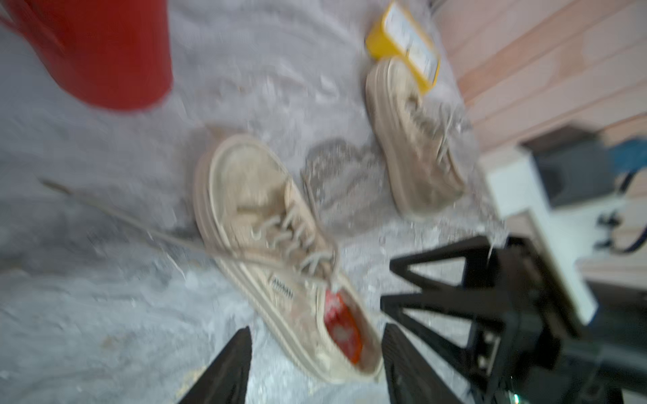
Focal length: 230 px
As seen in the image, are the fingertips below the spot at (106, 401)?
No.
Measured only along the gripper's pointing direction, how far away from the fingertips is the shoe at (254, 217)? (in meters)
Something like 0.109 meters.
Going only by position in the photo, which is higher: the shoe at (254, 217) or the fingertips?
In the photo, the shoe at (254, 217) appears higher than the fingertips.
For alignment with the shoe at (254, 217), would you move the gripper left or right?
It's left for the shoe at (254, 217).
